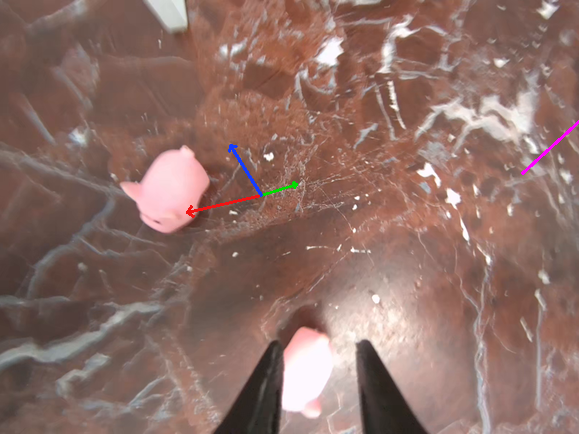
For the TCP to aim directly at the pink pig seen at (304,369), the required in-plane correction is 0.3 in to the left and 1.7 in down.
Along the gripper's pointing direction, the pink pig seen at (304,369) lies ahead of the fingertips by 0.9 in.
